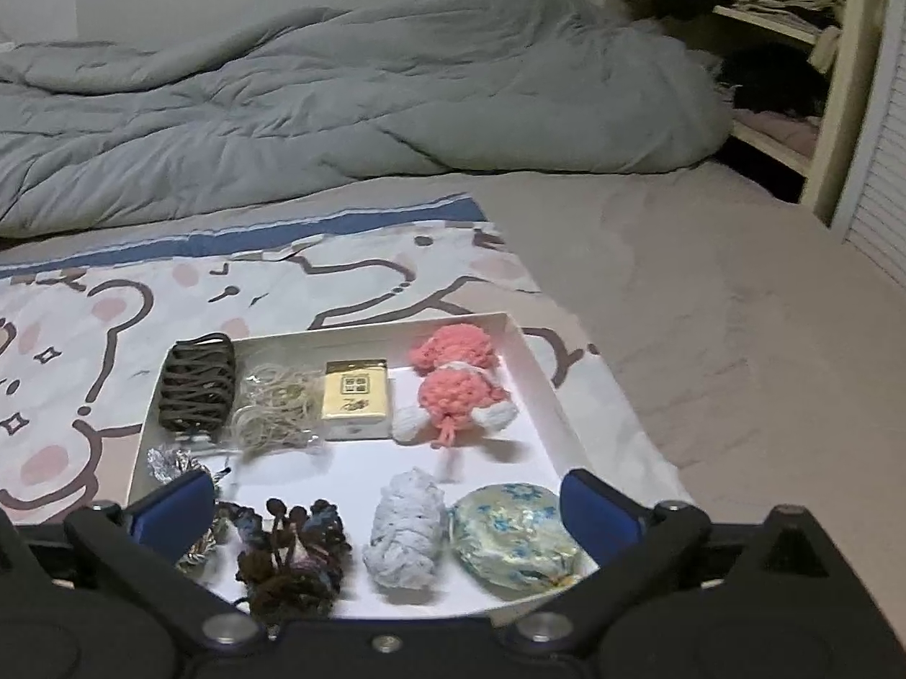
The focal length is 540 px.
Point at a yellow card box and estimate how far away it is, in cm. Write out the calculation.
Position in the image: (358, 412)
Edge pixels: (323, 399), (389, 399)
Size in pixels = 389 − 323 = 66 px
Real size ≈ 5.3 cm
Depth = focal length × real size / size in pixels = 540 × 5.3 / 66 = 43.4 cm
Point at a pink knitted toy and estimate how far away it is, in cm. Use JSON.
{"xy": [462, 392], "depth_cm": 40.7}
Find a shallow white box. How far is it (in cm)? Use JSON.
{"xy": [538, 451], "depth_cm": 41.8}
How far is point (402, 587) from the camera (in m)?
0.307
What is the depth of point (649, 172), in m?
0.926
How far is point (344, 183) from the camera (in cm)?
84.8
